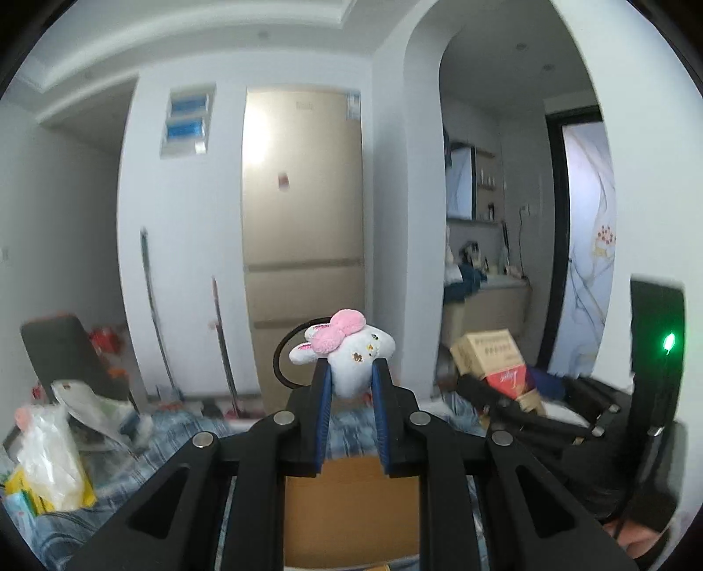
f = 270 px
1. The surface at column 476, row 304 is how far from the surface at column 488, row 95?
Roughly 1.72 metres
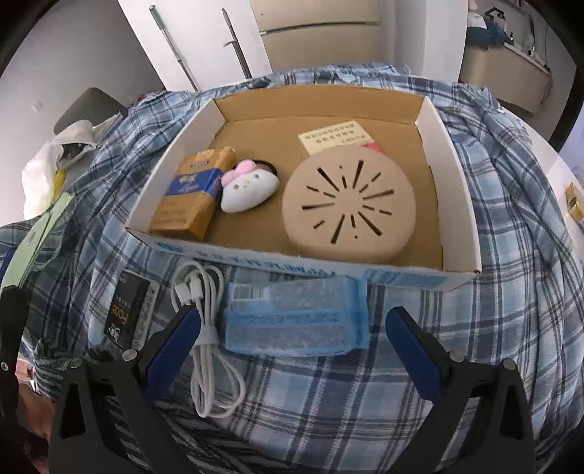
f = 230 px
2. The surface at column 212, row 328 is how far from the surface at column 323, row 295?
Roughly 0.07 metres
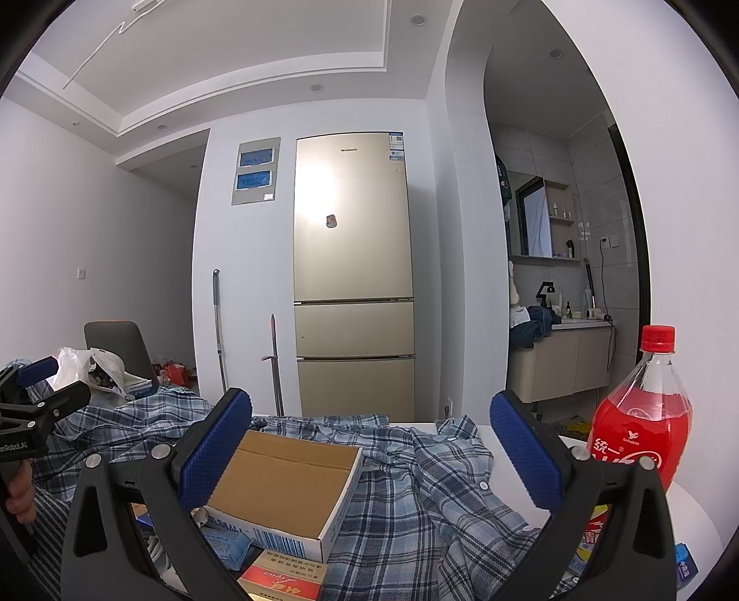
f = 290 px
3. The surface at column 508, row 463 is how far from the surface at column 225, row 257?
Roughly 1.90 metres
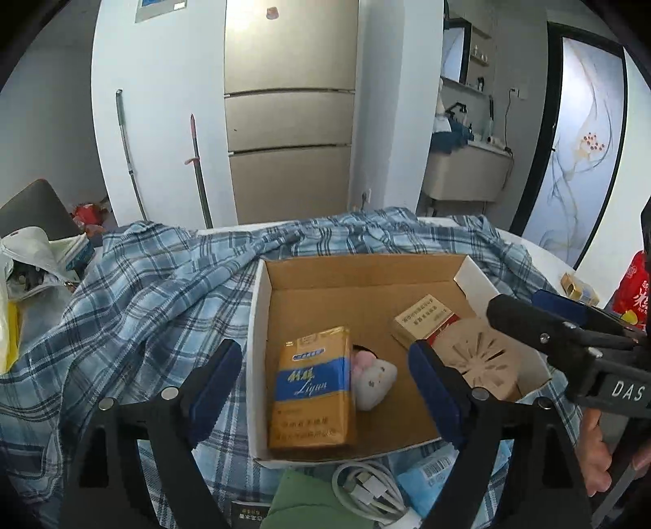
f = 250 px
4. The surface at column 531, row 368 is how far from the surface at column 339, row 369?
Roughly 0.18 metres
